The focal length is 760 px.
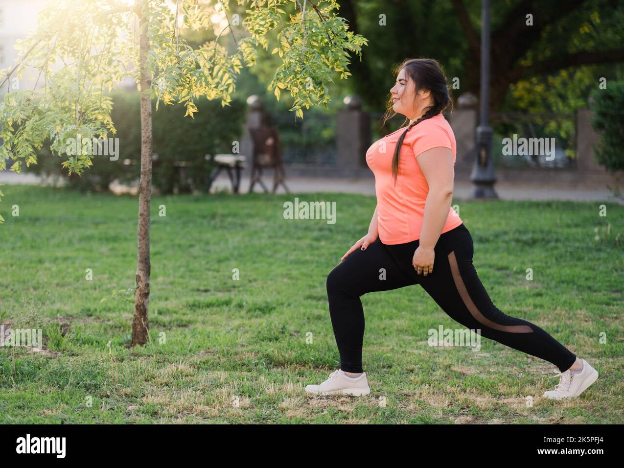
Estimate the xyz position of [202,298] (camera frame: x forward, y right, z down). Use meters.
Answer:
(7.43, -1.07, 0.63)

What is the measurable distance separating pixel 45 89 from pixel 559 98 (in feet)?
81.4

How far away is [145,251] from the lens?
5.86 metres

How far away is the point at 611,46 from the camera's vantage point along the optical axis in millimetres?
23026

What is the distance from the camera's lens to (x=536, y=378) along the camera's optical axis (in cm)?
520

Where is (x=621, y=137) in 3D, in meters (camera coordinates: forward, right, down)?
(12.12, 4.93, -1.54)

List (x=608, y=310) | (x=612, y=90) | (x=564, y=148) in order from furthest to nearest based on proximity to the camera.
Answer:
(x=564, y=148), (x=612, y=90), (x=608, y=310)

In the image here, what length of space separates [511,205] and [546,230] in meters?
2.75

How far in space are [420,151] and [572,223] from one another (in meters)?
7.88

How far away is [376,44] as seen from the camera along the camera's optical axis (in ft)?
75.0

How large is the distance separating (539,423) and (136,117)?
511 inches

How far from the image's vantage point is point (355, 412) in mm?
4512

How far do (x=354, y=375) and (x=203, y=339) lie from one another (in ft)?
5.52

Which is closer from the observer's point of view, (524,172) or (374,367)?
(374,367)

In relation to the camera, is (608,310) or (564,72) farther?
(564,72)

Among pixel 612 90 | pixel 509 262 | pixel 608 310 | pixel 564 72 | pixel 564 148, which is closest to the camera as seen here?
pixel 608 310

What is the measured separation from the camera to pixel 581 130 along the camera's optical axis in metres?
19.4

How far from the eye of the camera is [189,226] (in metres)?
11.7

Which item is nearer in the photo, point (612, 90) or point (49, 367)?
point (49, 367)

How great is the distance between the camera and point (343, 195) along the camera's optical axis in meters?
15.2

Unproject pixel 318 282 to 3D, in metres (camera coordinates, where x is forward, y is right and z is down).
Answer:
(8.19, 0.07, 0.52)

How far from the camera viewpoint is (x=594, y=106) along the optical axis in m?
12.4

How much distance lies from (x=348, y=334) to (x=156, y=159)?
11.6m
